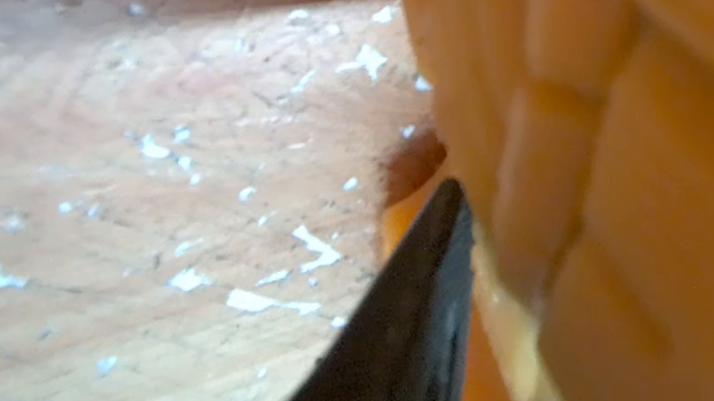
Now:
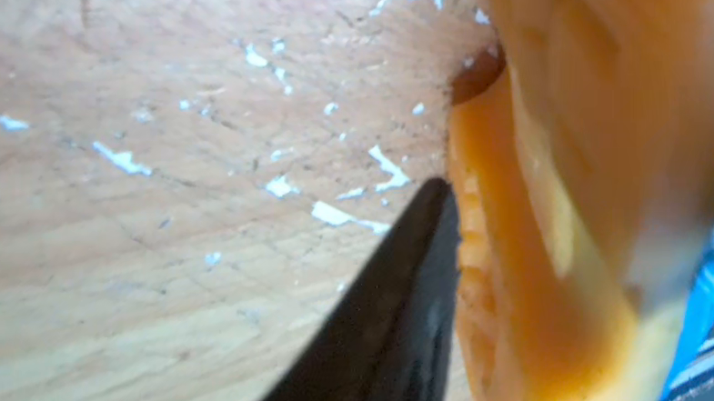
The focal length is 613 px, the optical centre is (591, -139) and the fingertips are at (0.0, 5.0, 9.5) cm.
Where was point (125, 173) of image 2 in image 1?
out of view
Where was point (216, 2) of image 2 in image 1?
[102, 93]
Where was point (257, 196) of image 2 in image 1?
[160, 294]
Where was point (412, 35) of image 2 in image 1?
[342, 108]
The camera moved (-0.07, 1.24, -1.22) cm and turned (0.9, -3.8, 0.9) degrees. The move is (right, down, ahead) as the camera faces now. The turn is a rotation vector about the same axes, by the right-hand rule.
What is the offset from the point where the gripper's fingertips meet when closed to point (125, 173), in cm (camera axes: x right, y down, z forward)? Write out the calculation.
Same point in image 1: out of view, so can't triangulate
Depth ≈ 11.6 cm
Right of the camera ≈ -8.9 cm
Down from the camera ≈ 5.5 cm
Offset = (right, down, depth) − fingertips = (-8.9, 5.5, 11.6) − (0.0, 5.0, 9.5) = (-8.9, 0.5, 2.1) cm
Between the fingers? no
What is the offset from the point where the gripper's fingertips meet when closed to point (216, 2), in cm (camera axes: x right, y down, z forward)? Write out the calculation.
Same point in image 1: (102, 93)
Lens distortion: small
Corrected for the turn = (102, 93) rotated by (-0.9, 3.8, -0.9) degrees = (166, 100)
Shift in y = 100 − 2 = 98 px
Pixels from centre = 100 − (-139) = 239 px
Depth = (focal length × move down − pixels from centre × move ahead) ÷ shift = (613 × 1.24 − 239 × (-1.22)) ÷ 98 = (760.12 − (-291.58)) ÷ 98 = 1051.7 ÷ 98 = 10.7 cm
Right of the camera ≈ -6.6 cm
Down from the camera ≈ 2.3 cm
Offset = (right, down, depth) − fingertips = (-6.6, 2.3, 10.7) − (0.0, 5.0, 9.5) = (-6.6, -2.7, 1.2) cm
Between the fingers? no
